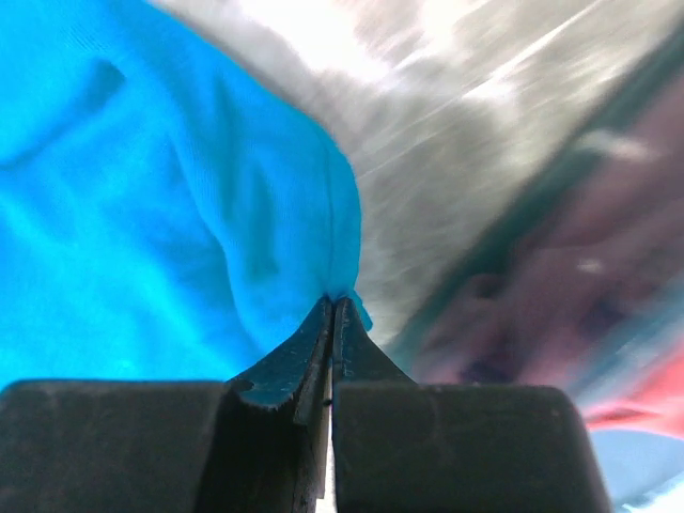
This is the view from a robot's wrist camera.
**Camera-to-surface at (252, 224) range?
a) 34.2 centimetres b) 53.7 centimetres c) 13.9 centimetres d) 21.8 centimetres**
c

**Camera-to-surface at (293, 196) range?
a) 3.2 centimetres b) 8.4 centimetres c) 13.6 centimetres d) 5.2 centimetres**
c

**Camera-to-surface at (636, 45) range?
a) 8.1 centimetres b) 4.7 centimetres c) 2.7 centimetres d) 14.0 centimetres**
d

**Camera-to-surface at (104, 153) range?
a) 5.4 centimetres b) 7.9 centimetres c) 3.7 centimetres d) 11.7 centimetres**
d

